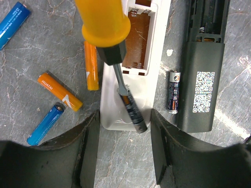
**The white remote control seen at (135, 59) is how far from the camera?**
13.5 centimetres

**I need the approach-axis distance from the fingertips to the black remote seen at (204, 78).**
2.4 centimetres

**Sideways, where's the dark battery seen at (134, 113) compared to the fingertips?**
0.8 centimetres to the right

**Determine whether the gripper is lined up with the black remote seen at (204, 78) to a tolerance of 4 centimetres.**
No

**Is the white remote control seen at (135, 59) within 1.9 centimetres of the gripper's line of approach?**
No

